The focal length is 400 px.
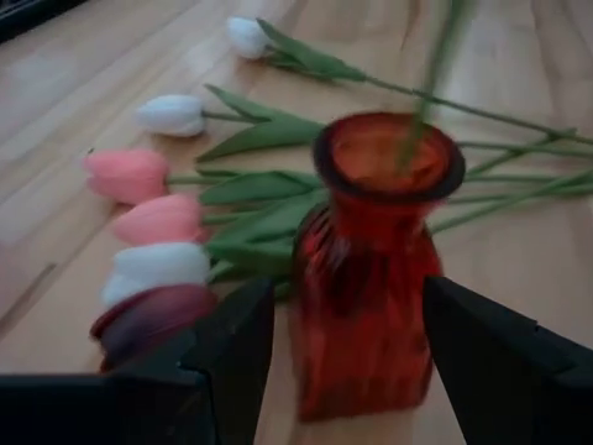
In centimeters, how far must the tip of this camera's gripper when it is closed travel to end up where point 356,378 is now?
4.8

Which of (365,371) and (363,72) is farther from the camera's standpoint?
(363,72)

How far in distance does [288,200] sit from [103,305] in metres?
0.11

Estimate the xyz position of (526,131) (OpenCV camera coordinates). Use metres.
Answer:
(0.174, -0.069, 0.293)

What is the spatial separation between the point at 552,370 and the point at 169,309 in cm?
13.7

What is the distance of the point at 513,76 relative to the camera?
1.161 ft

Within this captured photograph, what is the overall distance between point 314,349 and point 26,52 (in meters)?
0.44

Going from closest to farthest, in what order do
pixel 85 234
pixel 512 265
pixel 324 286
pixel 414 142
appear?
1. pixel 414 142
2. pixel 324 286
3. pixel 512 265
4. pixel 85 234

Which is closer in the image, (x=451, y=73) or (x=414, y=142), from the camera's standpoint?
(x=414, y=142)

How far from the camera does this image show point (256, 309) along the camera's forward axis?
8.3 centimetres

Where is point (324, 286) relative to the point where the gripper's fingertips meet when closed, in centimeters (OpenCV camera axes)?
(-0.7, 0.0, 1.6)

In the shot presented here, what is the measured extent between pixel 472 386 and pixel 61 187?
0.27 metres

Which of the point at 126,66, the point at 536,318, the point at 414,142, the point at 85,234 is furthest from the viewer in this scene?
the point at 126,66

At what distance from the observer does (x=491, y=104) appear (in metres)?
0.32

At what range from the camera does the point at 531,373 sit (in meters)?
0.06

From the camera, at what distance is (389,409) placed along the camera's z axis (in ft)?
0.52

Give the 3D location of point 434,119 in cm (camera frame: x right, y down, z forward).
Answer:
(10.8, -8.1, 30.8)

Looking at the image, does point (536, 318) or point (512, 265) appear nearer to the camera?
point (536, 318)

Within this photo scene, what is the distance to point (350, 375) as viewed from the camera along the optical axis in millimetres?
139

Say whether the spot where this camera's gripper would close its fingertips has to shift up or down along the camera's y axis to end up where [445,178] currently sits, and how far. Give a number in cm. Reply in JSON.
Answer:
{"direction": "up", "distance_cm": 3.0}

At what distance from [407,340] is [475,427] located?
2.06 inches

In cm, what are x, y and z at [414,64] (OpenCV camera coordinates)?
(11.1, -14.8, 37.2)

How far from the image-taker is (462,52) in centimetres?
38.9

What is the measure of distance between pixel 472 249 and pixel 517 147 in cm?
10.8

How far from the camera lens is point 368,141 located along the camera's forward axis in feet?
0.33

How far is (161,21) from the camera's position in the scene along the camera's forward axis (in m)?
0.46

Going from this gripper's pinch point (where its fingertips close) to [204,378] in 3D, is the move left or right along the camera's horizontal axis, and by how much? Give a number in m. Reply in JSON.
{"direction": "left", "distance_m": 0.029}
